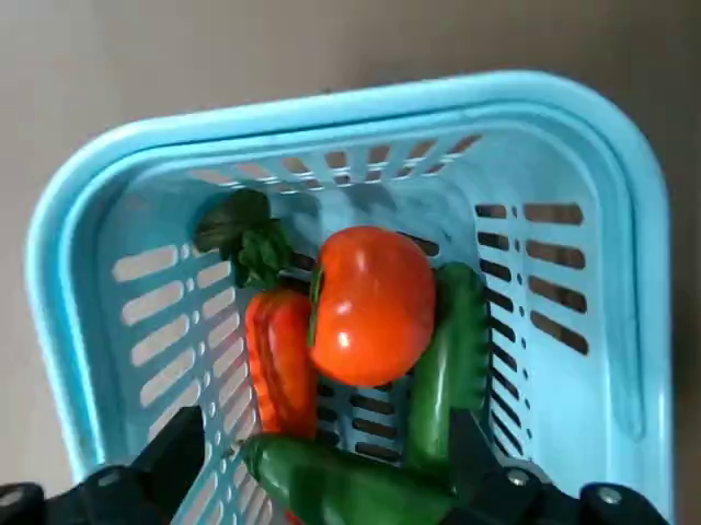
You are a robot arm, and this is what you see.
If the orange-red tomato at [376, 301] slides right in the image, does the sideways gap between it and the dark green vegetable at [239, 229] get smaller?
no

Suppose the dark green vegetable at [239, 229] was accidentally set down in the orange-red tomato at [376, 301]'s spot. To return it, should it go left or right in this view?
left

